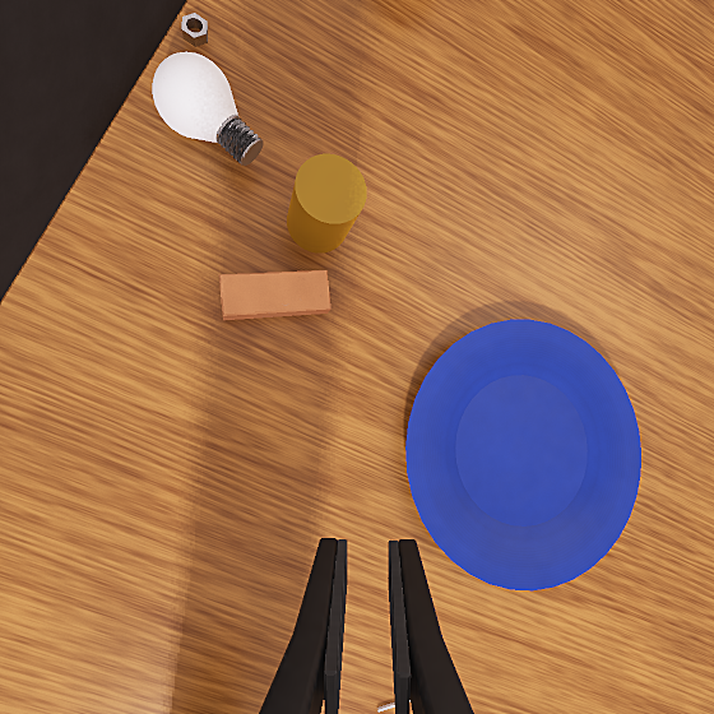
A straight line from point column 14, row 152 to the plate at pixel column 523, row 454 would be 91.9 cm long.
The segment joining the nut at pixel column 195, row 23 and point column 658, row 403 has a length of 54.4 cm.
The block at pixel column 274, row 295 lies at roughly 35.4 cm from the camera.
